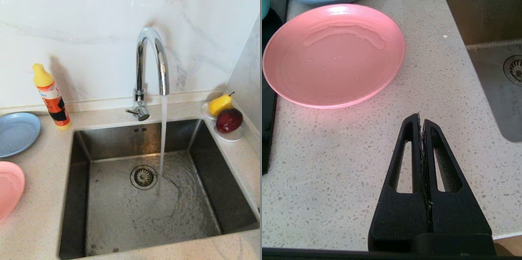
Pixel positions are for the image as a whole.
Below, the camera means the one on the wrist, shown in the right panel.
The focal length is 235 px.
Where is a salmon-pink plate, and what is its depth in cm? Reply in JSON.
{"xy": [334, 54], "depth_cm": 36.8}
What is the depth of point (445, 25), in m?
0.386
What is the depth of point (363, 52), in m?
0.365
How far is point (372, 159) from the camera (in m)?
0.283
